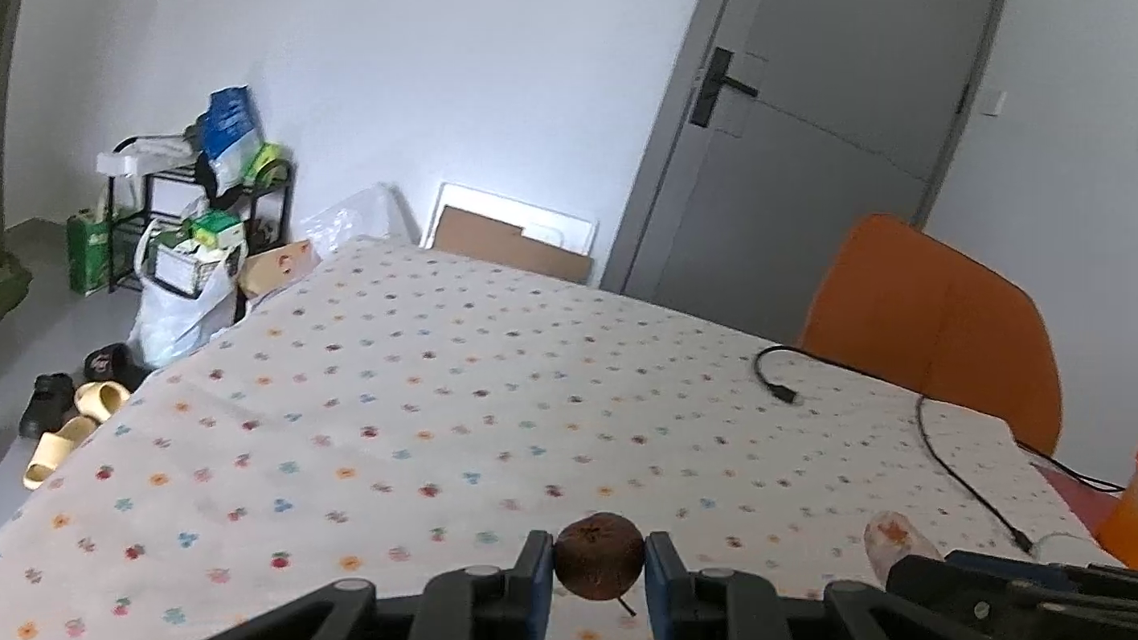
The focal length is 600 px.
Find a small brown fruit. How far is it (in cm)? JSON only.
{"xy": [599, 557], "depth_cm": 13.8}
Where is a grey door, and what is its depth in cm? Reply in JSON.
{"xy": [834, 93], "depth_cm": 144.6}
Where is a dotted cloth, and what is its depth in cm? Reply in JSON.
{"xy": [448, 415], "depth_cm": 29.2}
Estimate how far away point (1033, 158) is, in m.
1.14
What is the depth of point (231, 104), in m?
1.27
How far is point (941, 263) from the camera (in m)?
0.74
